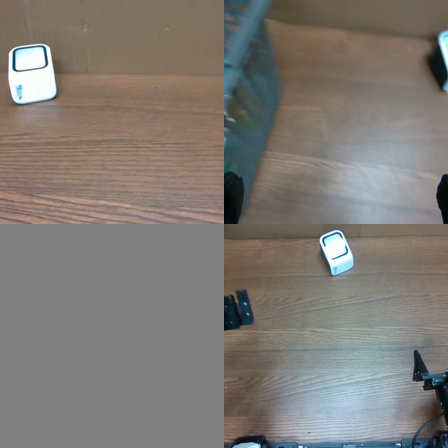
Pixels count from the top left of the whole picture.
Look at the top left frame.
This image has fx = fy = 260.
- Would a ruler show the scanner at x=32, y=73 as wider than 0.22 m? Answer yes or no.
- No.
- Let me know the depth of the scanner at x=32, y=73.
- Approximately 52.0 cm.
